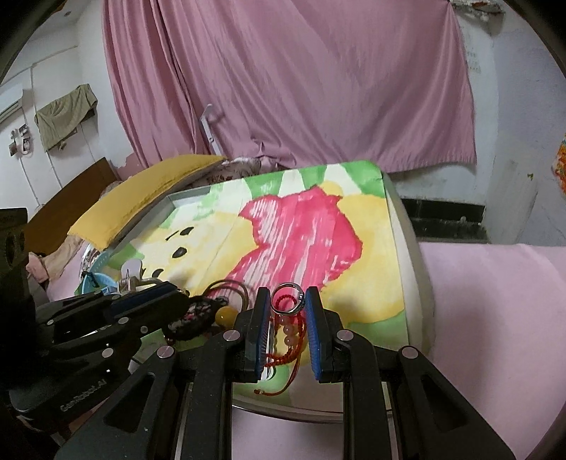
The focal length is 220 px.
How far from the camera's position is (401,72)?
683 mm

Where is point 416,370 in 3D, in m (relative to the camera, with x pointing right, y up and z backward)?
(0.045, -0.044, -0.053)

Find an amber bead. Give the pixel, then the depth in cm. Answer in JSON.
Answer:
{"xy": [225, 314], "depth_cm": 14.1}

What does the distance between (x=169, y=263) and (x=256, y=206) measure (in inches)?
5.22

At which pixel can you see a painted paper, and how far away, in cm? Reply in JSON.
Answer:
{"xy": [354, 219], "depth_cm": 21.8}

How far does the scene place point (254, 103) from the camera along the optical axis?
1062 mm

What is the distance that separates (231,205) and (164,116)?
1495mm

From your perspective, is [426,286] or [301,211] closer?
[426,286]

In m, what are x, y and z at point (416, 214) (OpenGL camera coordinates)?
(0.851, 0.154, -1.213)

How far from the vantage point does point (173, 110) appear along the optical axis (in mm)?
1177

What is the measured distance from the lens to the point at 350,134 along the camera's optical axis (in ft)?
3.370

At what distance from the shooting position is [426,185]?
3.488 feet

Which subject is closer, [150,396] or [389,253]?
[150,396]

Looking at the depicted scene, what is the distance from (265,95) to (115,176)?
2.106 meters

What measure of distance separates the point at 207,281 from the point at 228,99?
1.278m

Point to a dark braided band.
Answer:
(198,311)

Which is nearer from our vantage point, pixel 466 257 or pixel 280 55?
pixel 466 257

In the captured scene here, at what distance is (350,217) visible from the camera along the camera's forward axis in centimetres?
22.1

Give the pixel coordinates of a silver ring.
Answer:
[287, 298]

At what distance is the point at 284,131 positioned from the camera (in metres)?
1.150

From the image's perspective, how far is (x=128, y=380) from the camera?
0.046 metres
